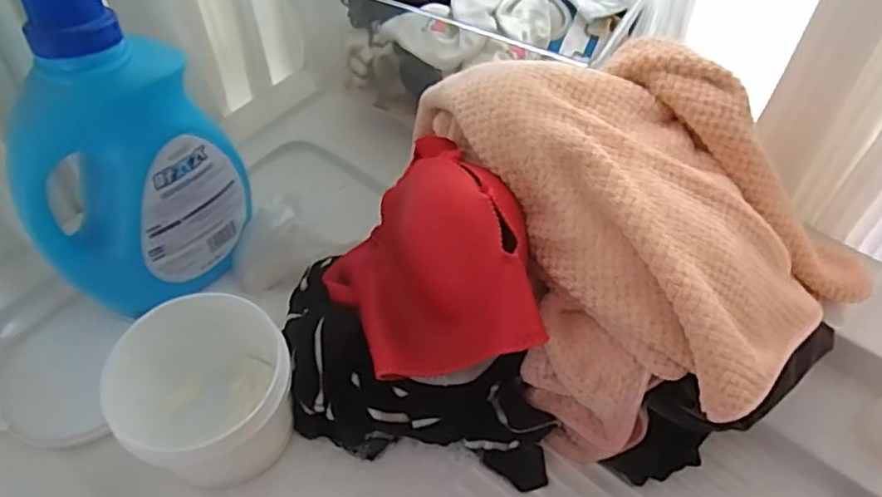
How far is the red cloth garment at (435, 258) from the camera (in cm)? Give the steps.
Opposite edges: (432, 136), (432, 377)
Physical size ~ 17.9 cm
Size in the image = 377 - 136 = 241 px
Focal length ~ 650 px
Distance from the camera = focal length * physical size / size in the image = 650 * 17.9 / 241 = 48.3 cm
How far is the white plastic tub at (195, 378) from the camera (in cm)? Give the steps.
Opposite edges: (200, 292), (200, 486)
Physical size ~ 14.8 cm
Size in the image = 486 - 292 = 194 px
Distance from the camera = focal length * physical size / size in the image = 650 * 14.8 / 194 = 49.6 cm
